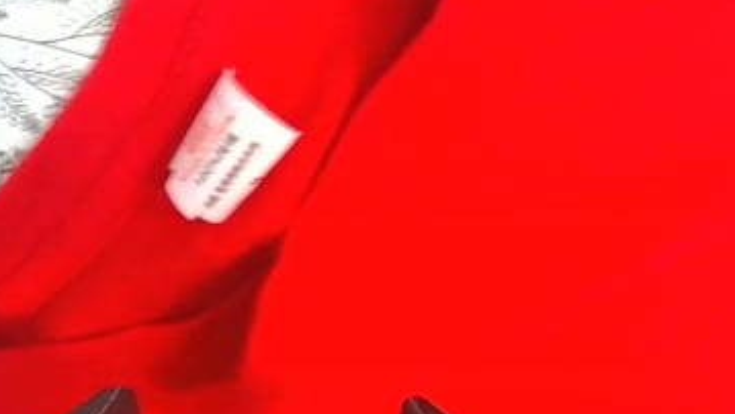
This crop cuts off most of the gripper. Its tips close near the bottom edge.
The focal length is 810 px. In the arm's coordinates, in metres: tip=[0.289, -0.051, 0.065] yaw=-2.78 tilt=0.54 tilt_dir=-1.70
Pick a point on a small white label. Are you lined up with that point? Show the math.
Small white label: pixel (230, 148)
Where the gripper would land: (210, 315)
Error right in the picture ≈ 0.001 m
Error up in the picture ≈ 0.042 m
Picture right, in the arm's axes = (cos(yaw), sin(yaw)) = (cos(-2.78), sin(-2.78)) = (-0.935, -0.354)
Picture up, in the arm's axes = (-sin(yaw), cos(yaw)) = (0.354, -0.935)
Move = error right · picture right + error up · picture up = 0.001 · (-0.935, -0.354) + 0.042 · (0.354, -0.935) = (0.014, -0.040) m
Goal = tip + move = (0.289, -0.051) + (0.014, -0.040) = (0.303, -0.091) m
Length of the move = √(0.014² + (-0.040)²) = 0.042 m
Lined up (within 0.02 m)? 0.042 ≥ 0.02, so no
